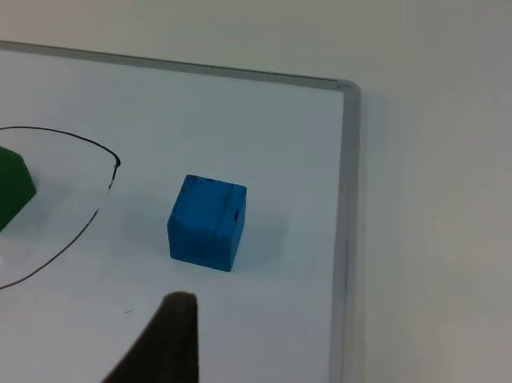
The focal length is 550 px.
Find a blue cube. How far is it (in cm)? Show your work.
Position in the image: (208, 222)
Edge pixels: (196, 263), (216, 180)
Apparent span = √((216 − 196)² + (263 − 180)²) = 85 px
True span ≈ 6.6 cm
Depth = focal length × true span ÷ apparent span = 550 × 6.6 ÷ 85 = 42.7 cm
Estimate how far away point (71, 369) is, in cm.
37.6
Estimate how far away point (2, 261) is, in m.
0.432
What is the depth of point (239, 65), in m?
0.586
